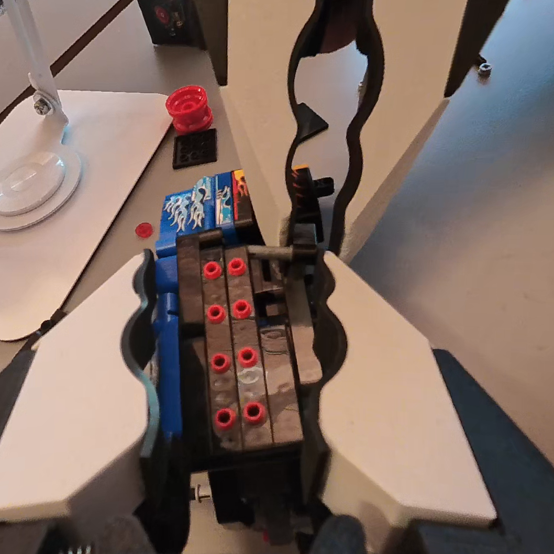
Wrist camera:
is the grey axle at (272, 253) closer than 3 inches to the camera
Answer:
no
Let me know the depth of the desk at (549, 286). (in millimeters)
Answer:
214 millimeters
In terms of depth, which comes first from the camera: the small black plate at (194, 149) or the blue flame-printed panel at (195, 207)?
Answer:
the blue flame-printed panel
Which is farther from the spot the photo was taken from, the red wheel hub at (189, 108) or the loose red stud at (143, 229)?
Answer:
the red wheel hub
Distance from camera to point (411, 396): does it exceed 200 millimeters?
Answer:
no
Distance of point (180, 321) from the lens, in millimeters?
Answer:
127 millimeters
